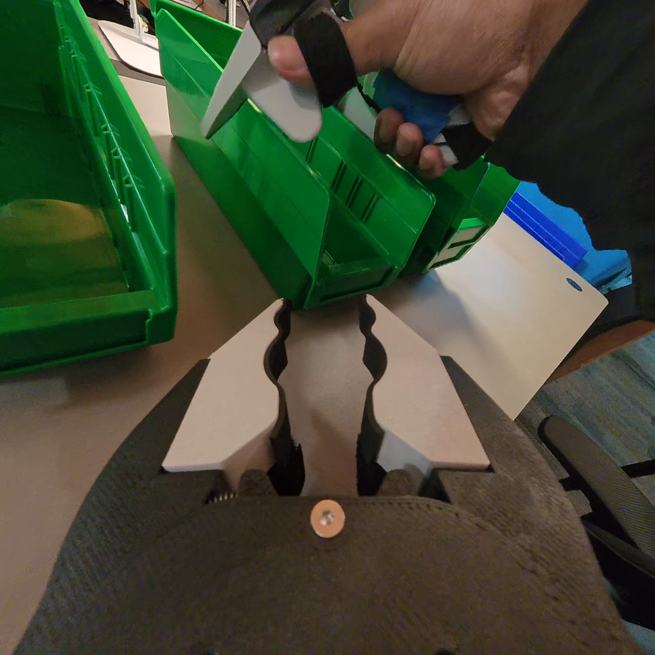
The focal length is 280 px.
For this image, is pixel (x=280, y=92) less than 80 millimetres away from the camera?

no

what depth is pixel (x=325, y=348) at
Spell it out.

two hundred fifteen millimetres

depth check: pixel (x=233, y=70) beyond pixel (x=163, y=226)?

yes

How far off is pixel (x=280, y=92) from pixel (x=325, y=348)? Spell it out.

one hundred sixty-two millimetres

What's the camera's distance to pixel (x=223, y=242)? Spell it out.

two hundred forty-two millimetres

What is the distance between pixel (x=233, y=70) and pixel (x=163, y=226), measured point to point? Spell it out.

one hundred sixteen millimetres

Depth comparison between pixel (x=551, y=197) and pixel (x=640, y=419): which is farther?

pixel (x=640, y=419)

